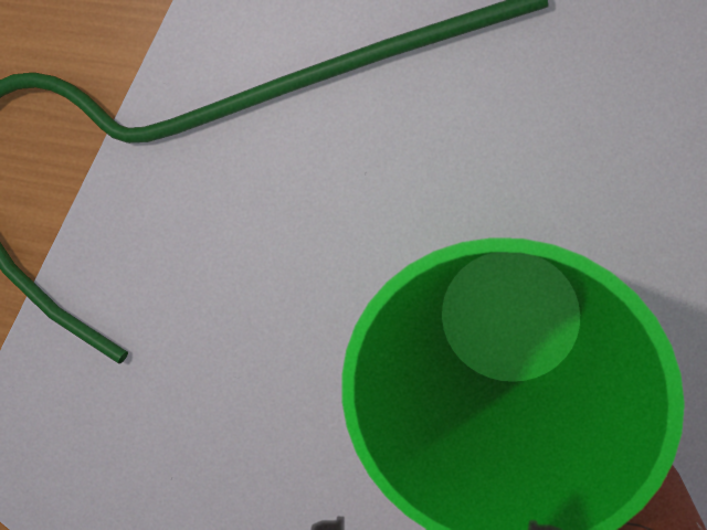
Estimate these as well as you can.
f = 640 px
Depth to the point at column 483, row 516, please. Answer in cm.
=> Somewhere near 15.8 centimeters.
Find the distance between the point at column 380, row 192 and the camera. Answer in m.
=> It's 0.228 meters away.
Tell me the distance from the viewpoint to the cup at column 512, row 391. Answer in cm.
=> The cup at column 512, row 391 sits about 21.7 centimeters away.
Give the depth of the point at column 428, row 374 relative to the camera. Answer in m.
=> It's 0.201 meters away.
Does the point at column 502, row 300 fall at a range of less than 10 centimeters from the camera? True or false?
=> False.
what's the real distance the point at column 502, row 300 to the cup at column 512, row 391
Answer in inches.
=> Around 1.2 inches, point to point.
